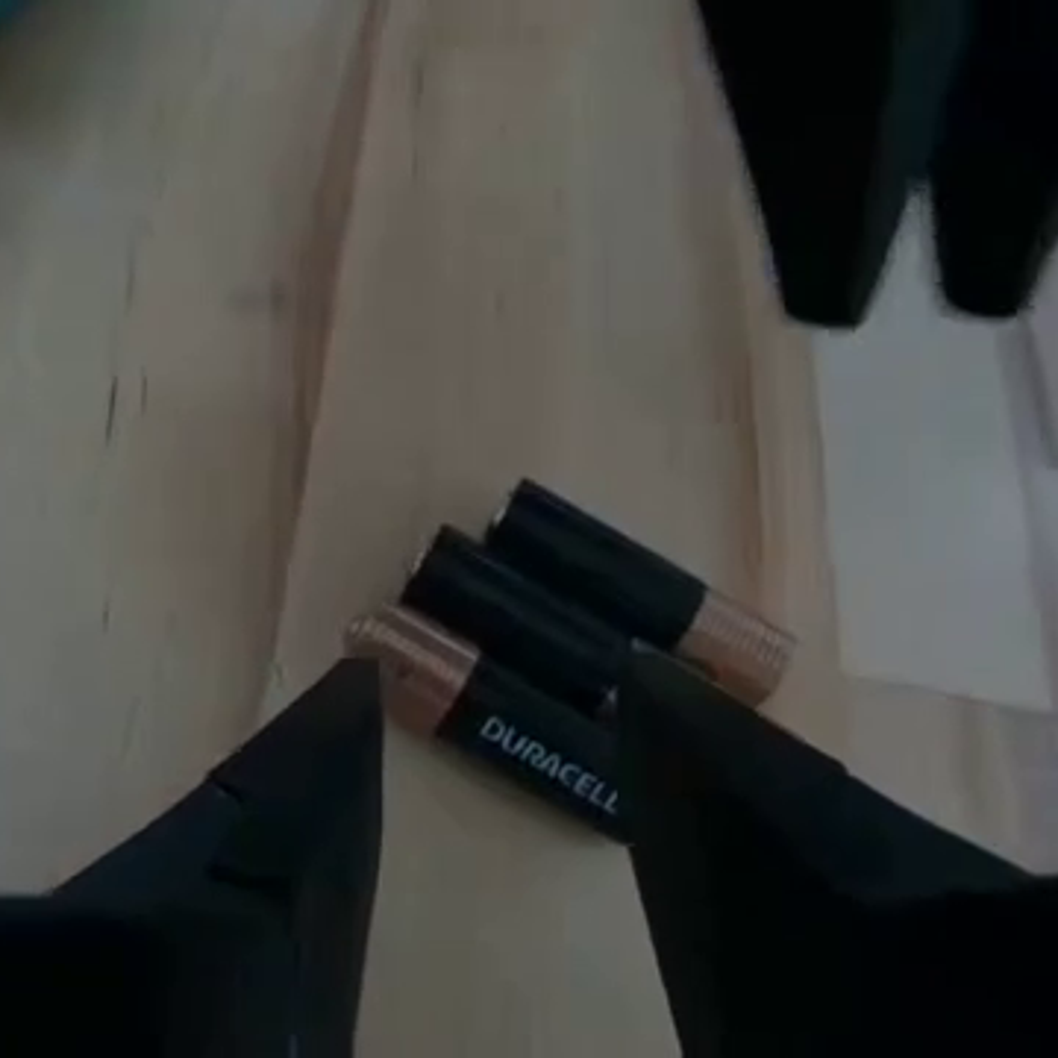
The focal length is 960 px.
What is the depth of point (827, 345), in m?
0.19
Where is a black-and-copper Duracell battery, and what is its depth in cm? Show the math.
Pixel: (648, 598)
Endpoints: (502, 512), (781, 675)
Size in the image = sqrt((781 - 502)^2 + (675 - 512)^2) = 323 px
Real size: about 5.1 cm
Depth = focal length * real size / size in the image = 960 * 5.1 / 323 = 15.2 cm
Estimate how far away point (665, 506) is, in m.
0.16
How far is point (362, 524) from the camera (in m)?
0.15
